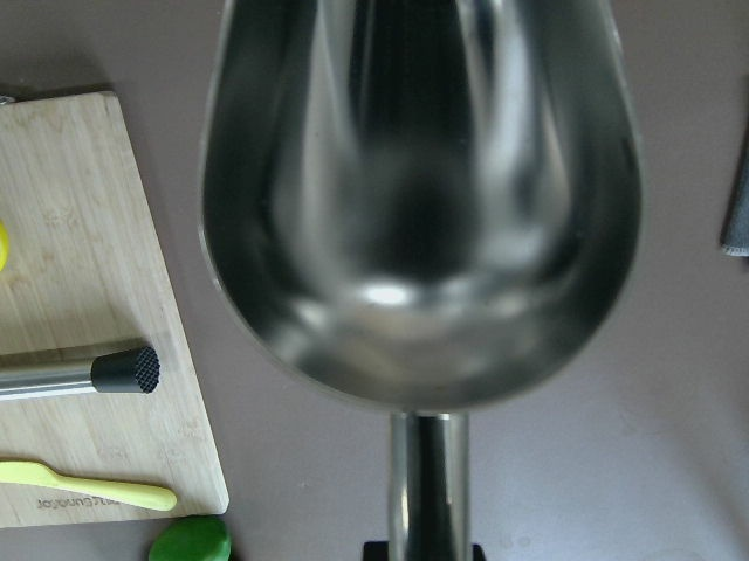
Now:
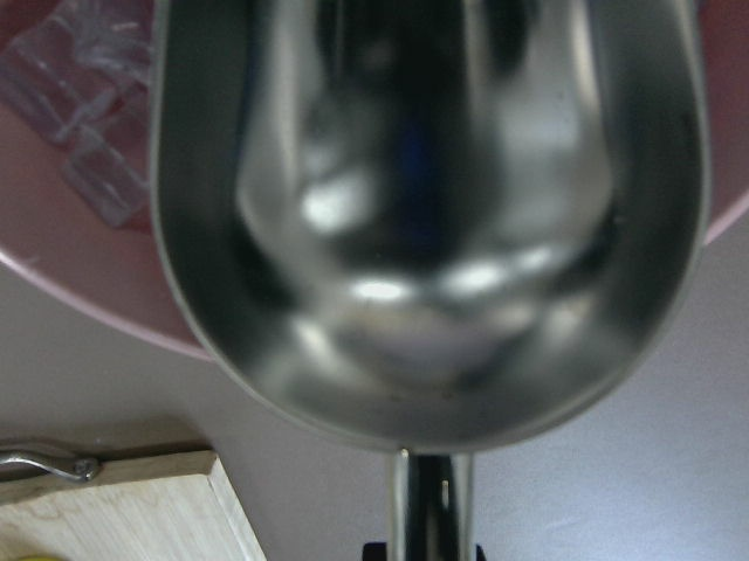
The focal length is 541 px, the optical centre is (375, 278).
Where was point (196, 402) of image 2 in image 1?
[102, 38]
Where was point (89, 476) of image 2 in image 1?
[8, 99]
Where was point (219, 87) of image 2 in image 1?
out of view
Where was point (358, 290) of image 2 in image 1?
moved
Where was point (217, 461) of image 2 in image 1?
[115, 96]
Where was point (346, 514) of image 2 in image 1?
hidden
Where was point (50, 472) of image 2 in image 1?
out of view
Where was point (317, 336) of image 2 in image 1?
moved
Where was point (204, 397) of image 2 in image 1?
[109, 33]
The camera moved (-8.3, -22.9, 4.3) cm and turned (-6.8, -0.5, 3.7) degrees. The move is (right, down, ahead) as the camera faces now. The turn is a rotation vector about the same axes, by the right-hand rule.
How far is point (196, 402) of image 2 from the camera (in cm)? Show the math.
Match in image 1: (102, 38)
Lens distortion: small
With the camera's turn undone = (102, 38) rotated by (6.8, 0.5, -3.7) degrees = (74, -23)
Shift in y = -23 - 402 = -425 px
Pixels from centre = -23 - 278 = -301 px
Depth = (focal length * move down - pixels from centre * move ahead) / shift = (541 * (-22.9) - (-301) * 4.3) / (-425) = (-12388.9 - (-1294.3)) / (-425) = -11094.6 / (-425) = 26.1 cm
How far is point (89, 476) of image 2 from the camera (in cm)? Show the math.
Match in image 1: (8, 99)
Lens distortion: small
With the camera's turn undone = (8, 99) rotated by (6.8, 0.5, -3.7) degrees = (-15, 51)
Shift in y = 51 - 476 = -425 px
Pixels from centre = 51 - 278 = -227 px
Depth = (focal length * move down - pixels from centre * move ahead) / shift = (541 * (-22.9) - (-227) * 4.3) / (-425) = (-12388.9 - (-976.1)) / (-425) = -11412.8 / (-425) = 26.9 cm
